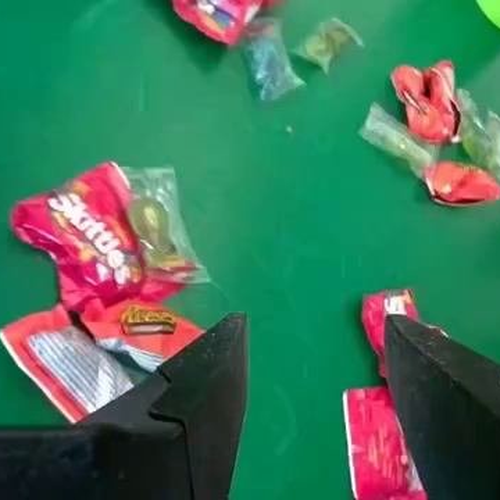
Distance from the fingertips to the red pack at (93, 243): 16.7 cm.
